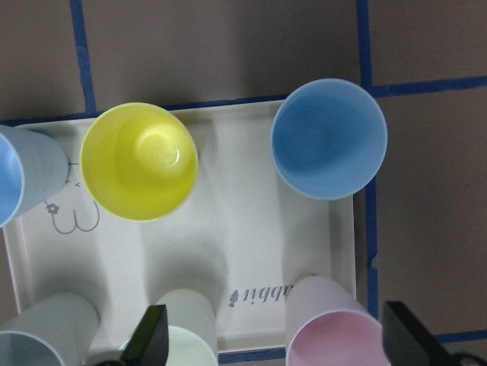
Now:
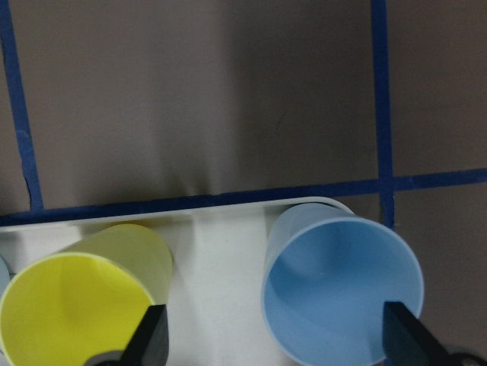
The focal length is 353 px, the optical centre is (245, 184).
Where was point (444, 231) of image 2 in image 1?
[414, 131]
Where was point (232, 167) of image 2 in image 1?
[245, 77]
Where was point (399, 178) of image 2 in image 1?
[377, 86]
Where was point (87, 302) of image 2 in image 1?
[134, 175]
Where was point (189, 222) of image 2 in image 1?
[211, 121]
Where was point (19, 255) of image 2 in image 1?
[76, 148]
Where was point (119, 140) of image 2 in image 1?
[156, 55]
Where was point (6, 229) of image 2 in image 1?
[68, 122]
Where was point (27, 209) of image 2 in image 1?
[83, 111]
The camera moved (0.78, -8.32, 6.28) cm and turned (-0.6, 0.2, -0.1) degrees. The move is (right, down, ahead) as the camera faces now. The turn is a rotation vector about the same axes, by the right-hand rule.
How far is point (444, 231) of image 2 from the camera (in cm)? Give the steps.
Same point in image 1: (414, 131)
Lens distortion: small
Corrected for the turn = (414, 131) rotated by (0.6, -0.2, 0.1) degrees = (413, 128)
Shift in y = 128 - 231 = -103 px
Pixels from centre = 128 - 184 = -56 px
Depth = (focal length * move down - pixels from centre * move ahead) / shift = (353 * (-8.32) - (-56) * 6.28) / (-103) = (-2936.96 - (-351.68)) / (-103) = -2585.28 / (-103) = 25.1 cm
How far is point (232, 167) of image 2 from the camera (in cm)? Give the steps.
Same point in image 1: (245, 77)
Lens distortion: small
Corrected for the turn = (245, 77) rotated by (0.6, -0.2, 0.1) degrees = (244, 73)
Shift in y = 73 - 167 = -94 px
Pixels from centre = 73 - 184 = -111 px
Depth = (focal length * move down - pixels from centre * move ahead) / shift = (353 * (-8.32) - (-111) * 6.28) / (-94) = (-2936.96 - (-697.08)) / (-94) = -2239.88 / (-94) = 23.8 cm
